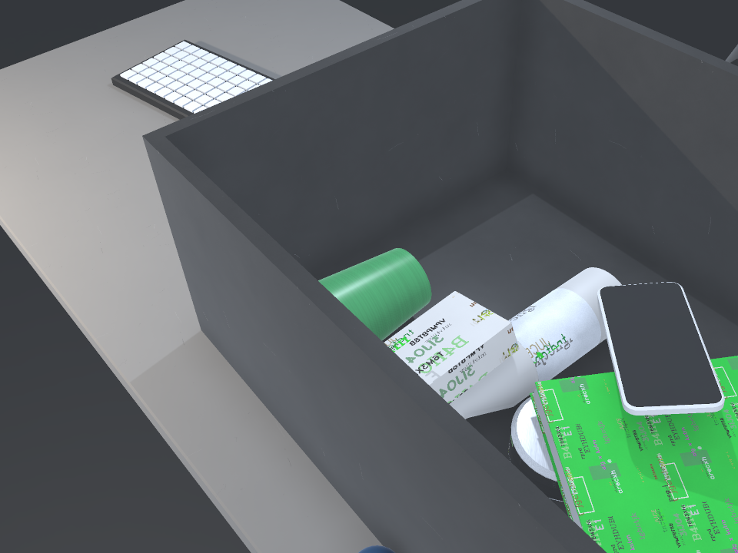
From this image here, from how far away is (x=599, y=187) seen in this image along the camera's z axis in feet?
2.56

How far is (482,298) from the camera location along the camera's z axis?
0.75 metres

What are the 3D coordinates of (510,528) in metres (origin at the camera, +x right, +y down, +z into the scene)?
(0.068, 0.121, 0.377)

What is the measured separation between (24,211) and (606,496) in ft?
2.25

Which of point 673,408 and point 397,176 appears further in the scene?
point 397,176

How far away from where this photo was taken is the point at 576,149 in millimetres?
781

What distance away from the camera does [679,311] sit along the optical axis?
62.0 cm

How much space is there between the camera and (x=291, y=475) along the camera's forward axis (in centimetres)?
62.4

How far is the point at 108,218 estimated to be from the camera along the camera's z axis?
86.4cm

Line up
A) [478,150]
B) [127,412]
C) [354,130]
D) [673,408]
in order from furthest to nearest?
[127,412] → [478,150] → [354,130] → [673,408]

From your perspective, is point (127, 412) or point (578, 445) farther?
point (127, 412)

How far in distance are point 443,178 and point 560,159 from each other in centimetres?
12.1

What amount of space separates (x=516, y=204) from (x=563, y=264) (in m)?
0.10

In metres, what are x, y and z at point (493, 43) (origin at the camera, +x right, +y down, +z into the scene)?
(0.121, -0.225, 0.756)

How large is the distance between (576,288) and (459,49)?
0.25 meters

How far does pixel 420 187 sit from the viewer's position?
0.81m

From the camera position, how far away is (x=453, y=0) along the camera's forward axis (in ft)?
8.98
